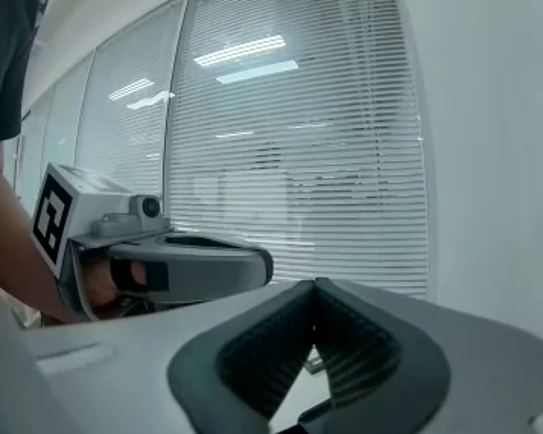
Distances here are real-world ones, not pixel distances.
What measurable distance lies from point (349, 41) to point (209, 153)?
72.4cm

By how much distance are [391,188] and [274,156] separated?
43.1 centimetres

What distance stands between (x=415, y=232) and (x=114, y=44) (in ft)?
7.156

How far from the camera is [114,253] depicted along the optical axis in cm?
12.6

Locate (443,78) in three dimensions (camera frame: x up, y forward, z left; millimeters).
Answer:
(424, 516, -545)

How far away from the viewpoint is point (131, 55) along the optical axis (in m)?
1.179

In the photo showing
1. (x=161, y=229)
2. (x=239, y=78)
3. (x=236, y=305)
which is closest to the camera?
(x=236, y=305)

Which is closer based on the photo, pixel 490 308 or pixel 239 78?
pixel 490 308

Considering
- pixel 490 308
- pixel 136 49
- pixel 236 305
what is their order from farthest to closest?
pixel 136 49 > pixel 490 308 > pixel 236 305

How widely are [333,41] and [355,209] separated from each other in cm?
63.2

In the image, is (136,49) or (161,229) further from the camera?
(136,49)

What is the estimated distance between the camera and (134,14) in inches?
45.80

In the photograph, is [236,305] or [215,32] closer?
[236,305]

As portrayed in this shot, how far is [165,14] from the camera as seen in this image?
103.7 cm

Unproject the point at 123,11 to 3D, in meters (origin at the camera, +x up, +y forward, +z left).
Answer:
(1.475, 1.230, 1.246)

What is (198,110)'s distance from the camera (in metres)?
0.966

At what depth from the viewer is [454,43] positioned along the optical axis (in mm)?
470

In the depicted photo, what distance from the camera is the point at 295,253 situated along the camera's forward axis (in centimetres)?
84.2

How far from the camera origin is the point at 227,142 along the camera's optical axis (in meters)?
0.913

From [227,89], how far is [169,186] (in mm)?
525

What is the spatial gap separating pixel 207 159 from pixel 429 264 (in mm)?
928

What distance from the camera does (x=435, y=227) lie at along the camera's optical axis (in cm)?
61.2

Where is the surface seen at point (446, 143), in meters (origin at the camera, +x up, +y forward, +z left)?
(0.203, 0.553, -0.533)
